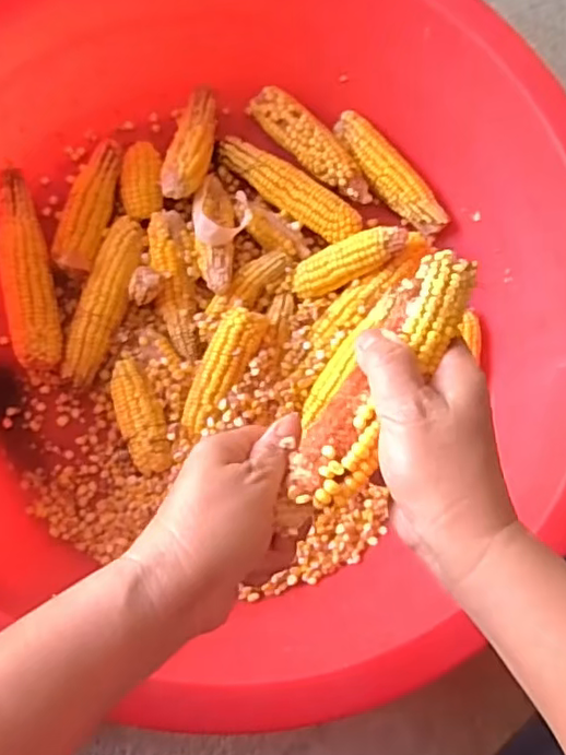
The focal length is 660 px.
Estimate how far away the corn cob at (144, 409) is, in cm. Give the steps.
Edge pixels: (121, 357), (155, 474)
True span ≈ 12.2 cm
Span in the image = sqrt((155 - 121)^2 + (474 - 357)^2) = 122 px
Depth = focal length * true span / span in the image = 660 * 12.2 / 122 = 66.0 cm
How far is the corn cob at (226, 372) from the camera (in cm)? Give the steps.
Edge pixels: (255, 312), (189, 444)
True span ≈ 14.6 cm
Span in the image = sqrt((255 - 189)^2 + (444 - 312)^2) = 148 px
Depth = focal length * true span / span in the image = 660 * 14.6 / 148 = 65.1 cm
